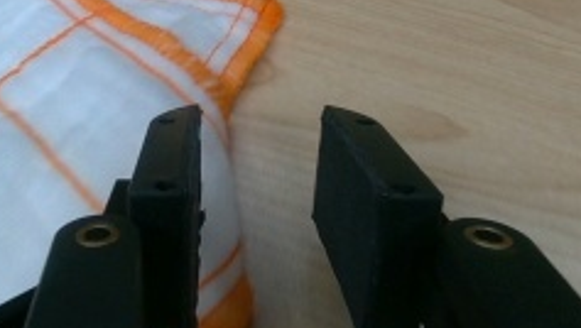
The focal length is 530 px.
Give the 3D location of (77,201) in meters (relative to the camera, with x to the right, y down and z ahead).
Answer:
(-0.046, 0.008, 0.109)

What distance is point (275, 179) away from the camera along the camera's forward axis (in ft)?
0.446

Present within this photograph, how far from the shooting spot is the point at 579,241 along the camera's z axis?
0.133m

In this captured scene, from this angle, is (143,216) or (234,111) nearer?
(143,216)

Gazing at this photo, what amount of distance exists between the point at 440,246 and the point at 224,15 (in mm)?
105

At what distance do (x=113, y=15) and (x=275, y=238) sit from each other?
8.3 cm

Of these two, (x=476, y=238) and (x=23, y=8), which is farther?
(x=23, y=8)

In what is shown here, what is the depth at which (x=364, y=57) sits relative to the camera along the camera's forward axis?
0.156m

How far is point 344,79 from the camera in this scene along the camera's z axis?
152 mm

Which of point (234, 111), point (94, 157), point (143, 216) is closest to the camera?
point (143, 216)

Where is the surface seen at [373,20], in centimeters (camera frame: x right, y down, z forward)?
(2.4, -4.3, 16.3)

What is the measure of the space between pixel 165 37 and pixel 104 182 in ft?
0.176

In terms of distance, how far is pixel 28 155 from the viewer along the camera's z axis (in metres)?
0.118

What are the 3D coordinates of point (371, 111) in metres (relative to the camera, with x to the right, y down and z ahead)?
(0.021, -0.014, 0.147)

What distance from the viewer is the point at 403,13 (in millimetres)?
164

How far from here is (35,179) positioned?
11.3 cm

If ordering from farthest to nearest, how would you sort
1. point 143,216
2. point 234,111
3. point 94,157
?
1. point 234,111
2. point 94,157
3. point 143,216

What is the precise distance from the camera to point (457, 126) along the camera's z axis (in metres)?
0.146

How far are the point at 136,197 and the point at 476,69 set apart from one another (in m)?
0.115

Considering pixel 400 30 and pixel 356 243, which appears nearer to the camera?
pixel 356 243

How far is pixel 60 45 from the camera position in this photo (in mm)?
144

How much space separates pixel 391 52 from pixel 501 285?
102 millimetres

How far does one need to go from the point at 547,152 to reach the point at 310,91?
0.200 feet
